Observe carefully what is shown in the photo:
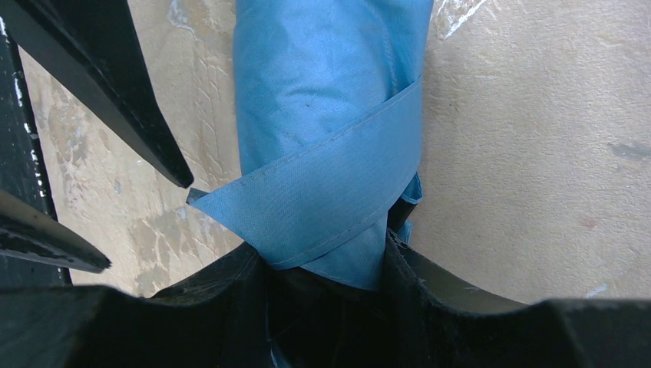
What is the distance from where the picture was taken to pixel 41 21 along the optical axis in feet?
0.223

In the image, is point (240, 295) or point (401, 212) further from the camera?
point (401, 212)

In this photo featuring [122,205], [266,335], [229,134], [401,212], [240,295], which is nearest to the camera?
[240,295]

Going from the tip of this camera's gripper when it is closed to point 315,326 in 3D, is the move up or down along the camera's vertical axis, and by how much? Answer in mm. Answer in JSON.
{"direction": "down", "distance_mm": 18}

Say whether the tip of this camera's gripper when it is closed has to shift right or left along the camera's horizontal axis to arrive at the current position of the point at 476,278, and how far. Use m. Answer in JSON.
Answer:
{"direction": "right", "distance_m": 0.062}

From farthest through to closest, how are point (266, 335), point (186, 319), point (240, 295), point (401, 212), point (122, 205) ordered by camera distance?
point (122, 205) > point (401, 212) > point (266, 335) > point (240, 295) > point (186, 319)

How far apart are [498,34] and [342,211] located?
0.087 metres

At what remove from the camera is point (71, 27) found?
0.229 feet

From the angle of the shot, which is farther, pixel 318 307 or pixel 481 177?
pixel 481 177

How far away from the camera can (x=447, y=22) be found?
0.125 m

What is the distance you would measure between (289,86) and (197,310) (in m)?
0.060

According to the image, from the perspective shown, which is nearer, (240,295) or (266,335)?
(240,295)

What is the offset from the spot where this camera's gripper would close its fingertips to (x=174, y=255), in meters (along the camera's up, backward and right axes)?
(-0.015, -0.056, -0.095)

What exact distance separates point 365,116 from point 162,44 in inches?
5.53

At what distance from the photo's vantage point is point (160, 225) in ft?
0.670

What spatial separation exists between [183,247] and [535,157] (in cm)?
18.8

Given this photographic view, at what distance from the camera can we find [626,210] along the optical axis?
0.378 feet

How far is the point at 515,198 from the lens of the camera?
128mm

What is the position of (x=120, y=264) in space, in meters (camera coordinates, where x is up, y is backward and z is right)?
(-0.052, -0.226, -0.144)

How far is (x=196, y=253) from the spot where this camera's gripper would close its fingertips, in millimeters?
93

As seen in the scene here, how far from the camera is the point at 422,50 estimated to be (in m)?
0.101

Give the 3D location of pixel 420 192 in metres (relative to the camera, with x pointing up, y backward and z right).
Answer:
(-0.002, -0.136, 0.036)

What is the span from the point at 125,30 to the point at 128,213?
0.165 m

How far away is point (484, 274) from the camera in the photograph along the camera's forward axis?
0.452ft

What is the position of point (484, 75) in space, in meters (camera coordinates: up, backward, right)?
(0.042, -0.123, 0.057)

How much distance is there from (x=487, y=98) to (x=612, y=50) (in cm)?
3.9

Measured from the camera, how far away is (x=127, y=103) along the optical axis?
3.47 inches
